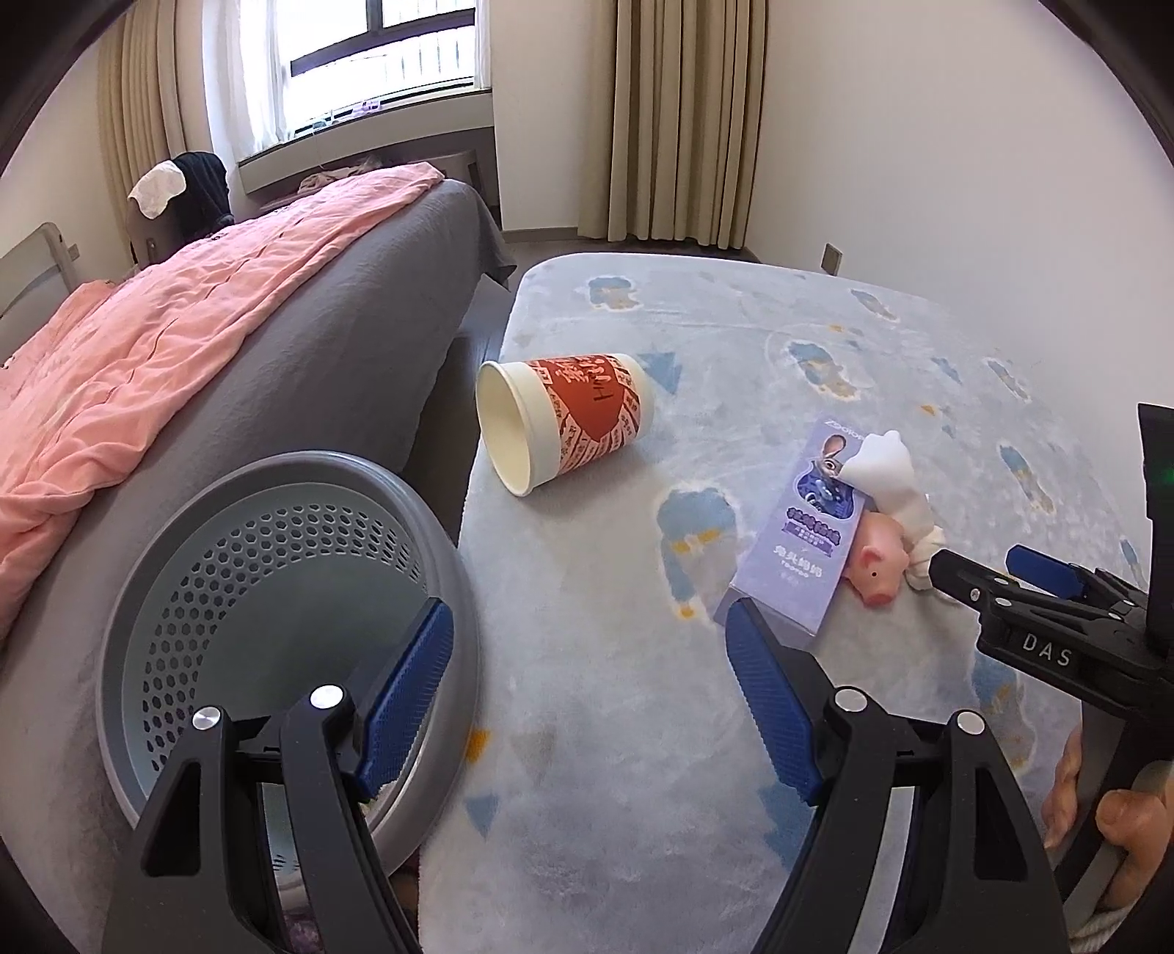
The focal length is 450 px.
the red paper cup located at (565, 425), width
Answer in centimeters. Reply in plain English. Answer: The span of the red paper cup located at (565, 425) from edge to edge is 6.0 centimeters.
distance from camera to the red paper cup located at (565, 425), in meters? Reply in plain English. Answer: The estimated depth of the red paper cup located at (565, 425) from the camera is 0.212 meters.
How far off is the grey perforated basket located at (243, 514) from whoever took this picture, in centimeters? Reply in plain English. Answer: In this image, the depth of the grey perforated basket located at (243, 514) is roughly 24.9 centimeters.
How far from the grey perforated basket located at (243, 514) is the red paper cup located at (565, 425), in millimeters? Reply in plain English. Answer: Between the red paper cup located at (565, 425) and the grey perforated basket located at (243, 514), the distance is 239 millimeters.
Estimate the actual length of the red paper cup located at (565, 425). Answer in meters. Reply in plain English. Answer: Measured end to end, the red paper cup located at (565, 425) is approximately 0.099 meters.
